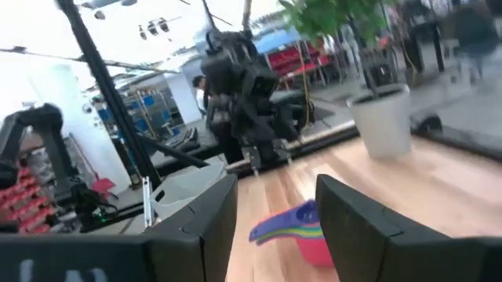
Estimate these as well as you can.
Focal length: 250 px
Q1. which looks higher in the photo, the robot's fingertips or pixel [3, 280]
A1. The robot's fingertips.

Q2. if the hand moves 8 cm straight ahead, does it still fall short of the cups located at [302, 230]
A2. Yep.

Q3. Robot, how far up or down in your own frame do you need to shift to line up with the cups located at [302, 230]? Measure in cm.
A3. 17.6 down

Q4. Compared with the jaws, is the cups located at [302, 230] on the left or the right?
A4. right

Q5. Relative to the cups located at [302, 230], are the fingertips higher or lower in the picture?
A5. Higher.

